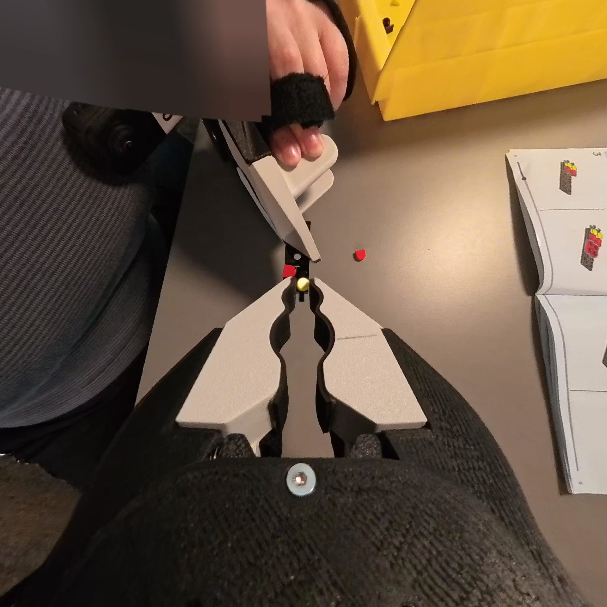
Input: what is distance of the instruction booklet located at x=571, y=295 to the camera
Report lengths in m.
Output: It's about 0.195 metres away.
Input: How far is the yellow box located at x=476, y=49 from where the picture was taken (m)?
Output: Roughly 0.182 metres from the viewpoint.
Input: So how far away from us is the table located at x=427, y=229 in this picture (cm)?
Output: The depth is 21.5 centimetres.
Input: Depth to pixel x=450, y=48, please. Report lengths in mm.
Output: Depth: 178 millimetres.
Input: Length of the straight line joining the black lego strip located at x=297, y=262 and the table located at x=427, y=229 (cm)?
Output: Best guess: 12.6 centimetres.
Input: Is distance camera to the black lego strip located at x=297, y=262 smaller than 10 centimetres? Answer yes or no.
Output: No
